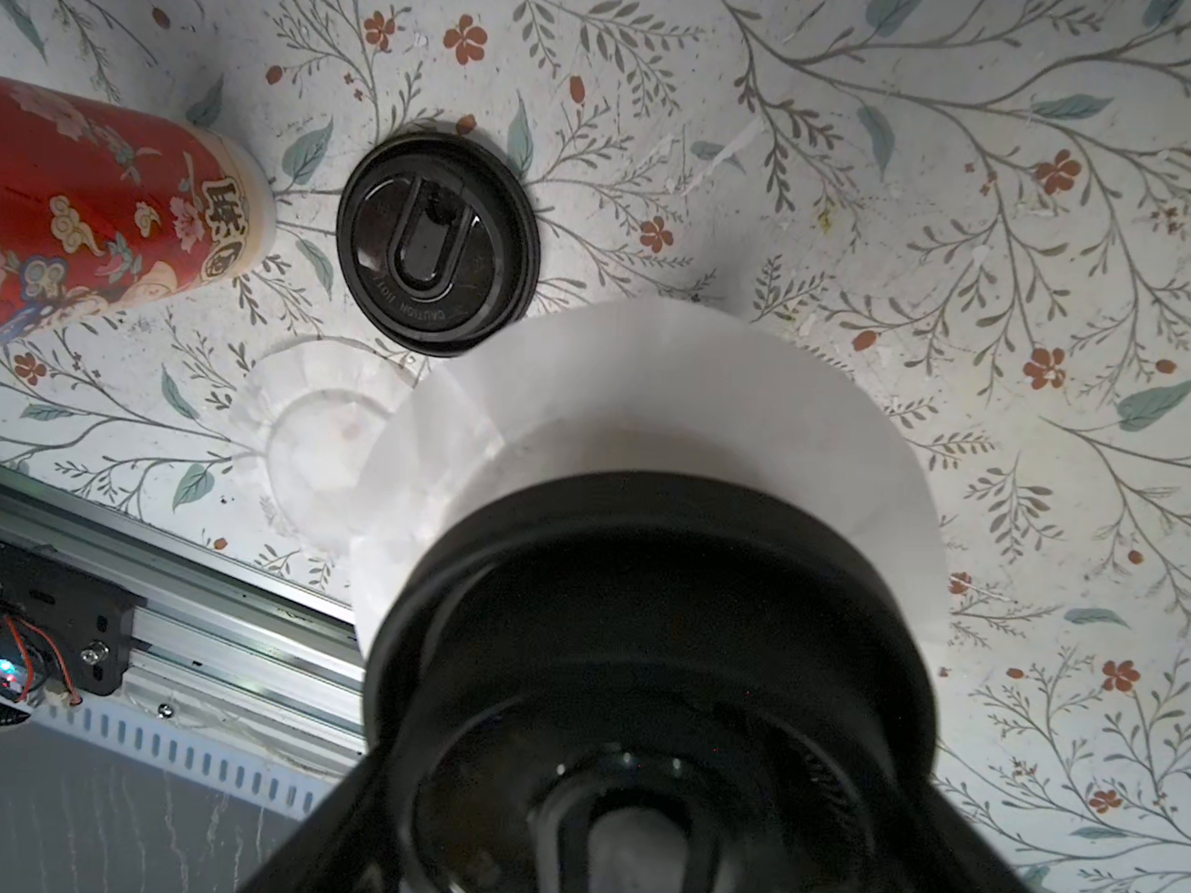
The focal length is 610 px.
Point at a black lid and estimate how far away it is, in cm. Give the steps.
Pixel: (436, 223)
Endpoints: (347, 287), (524, 194)
Span in pixels = sqrt((524 - 347)**2 + (287 - 194)**2) = 200 px
Real span ~ 8.6 cm
Depth = focal length * real span / span in pixels = 610 * 8.6 / 200 = 26.2 cm
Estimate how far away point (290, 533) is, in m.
0.329
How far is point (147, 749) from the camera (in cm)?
38.7
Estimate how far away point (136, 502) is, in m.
0.331
